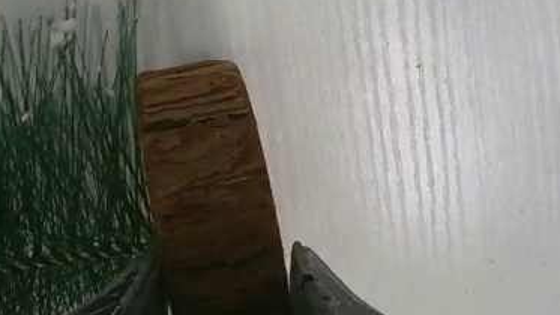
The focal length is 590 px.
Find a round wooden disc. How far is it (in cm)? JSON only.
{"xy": [207, 180], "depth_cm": 12.3}
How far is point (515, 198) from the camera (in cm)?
19.9
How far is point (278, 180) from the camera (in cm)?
19.9
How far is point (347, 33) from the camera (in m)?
0.19
